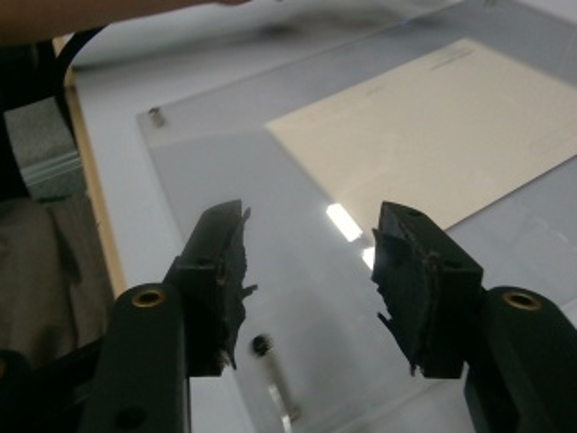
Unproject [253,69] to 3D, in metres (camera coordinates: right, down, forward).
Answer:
(-0.029, -0.123, 0.325)

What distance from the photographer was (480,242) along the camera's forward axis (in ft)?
0.650

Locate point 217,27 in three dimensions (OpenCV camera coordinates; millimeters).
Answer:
(-71, -187, 385)

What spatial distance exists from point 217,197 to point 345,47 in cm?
18.7

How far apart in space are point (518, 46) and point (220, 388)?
327mm

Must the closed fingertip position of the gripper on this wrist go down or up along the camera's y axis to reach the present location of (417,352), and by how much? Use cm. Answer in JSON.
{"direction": "down", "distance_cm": 2.1}

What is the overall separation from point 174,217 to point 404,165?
0.141m

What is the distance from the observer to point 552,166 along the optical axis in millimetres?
226

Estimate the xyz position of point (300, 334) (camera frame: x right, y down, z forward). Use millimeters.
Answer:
(5, 53, 176)

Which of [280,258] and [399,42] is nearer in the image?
[280,258]

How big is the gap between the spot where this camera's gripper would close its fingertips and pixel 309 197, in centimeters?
11.7

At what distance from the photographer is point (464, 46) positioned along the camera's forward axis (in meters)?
0.318

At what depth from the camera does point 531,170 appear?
22.5 centimetres

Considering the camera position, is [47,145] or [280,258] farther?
[47,145]

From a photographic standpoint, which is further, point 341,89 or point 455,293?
point 341,89

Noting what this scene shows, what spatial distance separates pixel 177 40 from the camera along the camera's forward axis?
37.7cm

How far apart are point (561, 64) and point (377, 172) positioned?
176 mm

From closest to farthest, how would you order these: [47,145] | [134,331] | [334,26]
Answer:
[134,331]
[334,26]
[47,145]

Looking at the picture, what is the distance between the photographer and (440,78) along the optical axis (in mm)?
291

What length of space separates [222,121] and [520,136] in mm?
194

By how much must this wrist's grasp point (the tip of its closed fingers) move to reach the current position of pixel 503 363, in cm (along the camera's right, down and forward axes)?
(2.8, 1.6, -5.3)

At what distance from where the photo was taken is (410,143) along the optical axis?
0.815 ft

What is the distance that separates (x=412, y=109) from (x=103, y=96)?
24.8 centimetres

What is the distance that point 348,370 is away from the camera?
6.45 inches

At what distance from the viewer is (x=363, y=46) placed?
33.3 cm

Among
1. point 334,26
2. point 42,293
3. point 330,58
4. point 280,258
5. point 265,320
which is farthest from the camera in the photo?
point 334,26

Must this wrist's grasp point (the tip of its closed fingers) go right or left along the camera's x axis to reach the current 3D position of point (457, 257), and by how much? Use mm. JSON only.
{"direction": "right", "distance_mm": 28}
